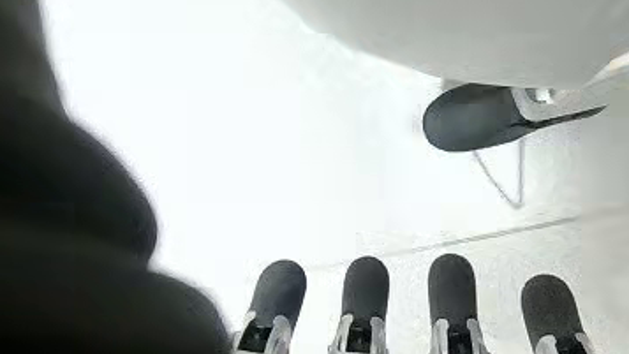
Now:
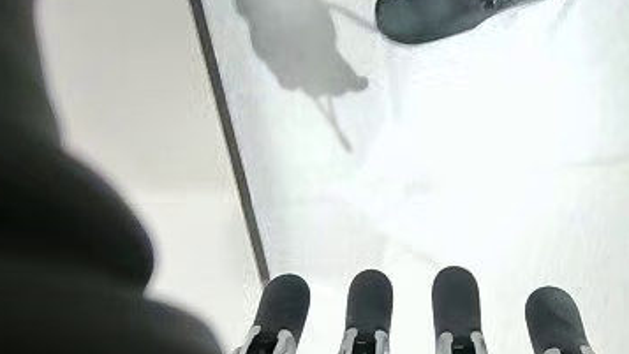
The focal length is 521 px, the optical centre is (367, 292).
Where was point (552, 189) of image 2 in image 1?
[466, 205]
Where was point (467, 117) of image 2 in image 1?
[366, 169]
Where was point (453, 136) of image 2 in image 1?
[360, 190]
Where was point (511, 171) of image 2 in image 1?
[422, 202]
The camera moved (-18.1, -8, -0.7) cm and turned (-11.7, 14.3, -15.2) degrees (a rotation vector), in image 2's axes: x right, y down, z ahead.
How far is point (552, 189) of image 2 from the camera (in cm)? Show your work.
Match in image 1: (466, 205)
Lens distortion: small
Without the rotation = (466, 205) rotated by (11.7, -14.3, 15.2) degrees = (372, 107)
Shift in x = 372 - 552 = -180 px
Pixels from centre = 372 - 367 = 5 px
Depth = (focal length * move right - pixels from centre * move ahead) / shift = (521 * (-18.1) - 5 * (-0.7)) / (-180) = (-9430.1 - (-3.5)) / (-180) = -9426.6 / (-180) = 52.4 cm
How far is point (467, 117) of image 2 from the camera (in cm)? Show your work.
Match in image 1: (366, 169)
Lens distortion: small
Without the rotation = (366, 169) rotated by (11.7, -14.3, 15.2) degrees = (281, 32)
Shift in x = 281 - 467 = -186 px
Pixels from centre = 281 - 367 = -86 px
Depth = (focal length * move right - pixels from centre * move ahead) / shift = (521 * (-18.1) - (-86) * (-0.7)) / (-186) = (-9430.1 - 60.2) / (-186) = -9490.3 / (-186) = 51.0 cm
